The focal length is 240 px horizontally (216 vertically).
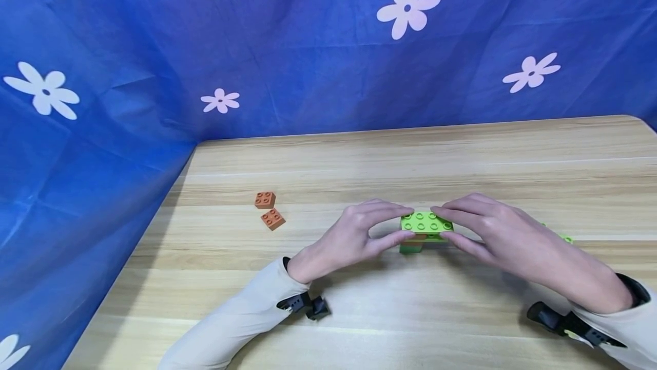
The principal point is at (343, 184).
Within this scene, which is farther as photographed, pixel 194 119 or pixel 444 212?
pixel 194 119

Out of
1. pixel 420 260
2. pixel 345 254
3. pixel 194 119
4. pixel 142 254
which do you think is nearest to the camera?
pixel 345 254

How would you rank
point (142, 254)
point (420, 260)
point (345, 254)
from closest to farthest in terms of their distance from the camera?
point (345, 254)
point (420, 260)
point (142, 254)

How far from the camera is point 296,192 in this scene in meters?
0.49

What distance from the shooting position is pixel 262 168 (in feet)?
1.77

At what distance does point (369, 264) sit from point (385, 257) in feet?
0.09

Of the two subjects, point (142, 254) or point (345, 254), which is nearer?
point (345, 254)

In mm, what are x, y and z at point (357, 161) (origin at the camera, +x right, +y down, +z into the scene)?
(30, -54, 522)

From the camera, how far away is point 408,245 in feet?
1.19

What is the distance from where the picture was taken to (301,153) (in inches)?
21.82

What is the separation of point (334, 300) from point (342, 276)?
0.04 meters

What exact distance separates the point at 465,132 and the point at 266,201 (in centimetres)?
45.7

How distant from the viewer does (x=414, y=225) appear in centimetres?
31.4

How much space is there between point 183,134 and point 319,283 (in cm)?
50.0

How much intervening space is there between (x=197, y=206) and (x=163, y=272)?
14.2 cm

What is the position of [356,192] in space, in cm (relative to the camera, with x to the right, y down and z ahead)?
(2.5, 1.9, 47.7)

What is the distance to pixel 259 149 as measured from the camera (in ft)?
1.88

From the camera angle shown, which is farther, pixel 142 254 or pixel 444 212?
pixel 142 254

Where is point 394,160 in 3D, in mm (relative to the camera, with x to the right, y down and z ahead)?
(108, -56, 514)

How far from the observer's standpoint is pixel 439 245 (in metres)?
0.39

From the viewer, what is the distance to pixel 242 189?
0.51 m

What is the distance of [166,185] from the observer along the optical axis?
523mm

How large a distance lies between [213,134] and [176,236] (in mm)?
287
